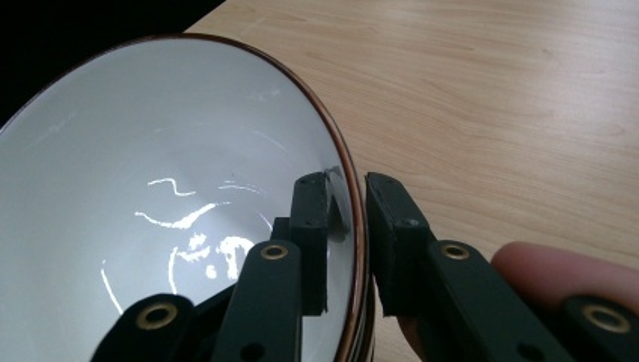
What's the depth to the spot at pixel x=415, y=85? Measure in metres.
0.280 metres or so.
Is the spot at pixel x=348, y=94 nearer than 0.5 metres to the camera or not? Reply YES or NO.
YES
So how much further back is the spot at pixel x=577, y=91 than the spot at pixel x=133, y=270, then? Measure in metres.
The gap is 0.084 metres.
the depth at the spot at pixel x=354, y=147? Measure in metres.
Close to 0.248 metres.
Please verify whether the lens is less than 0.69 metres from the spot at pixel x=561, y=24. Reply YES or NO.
YES
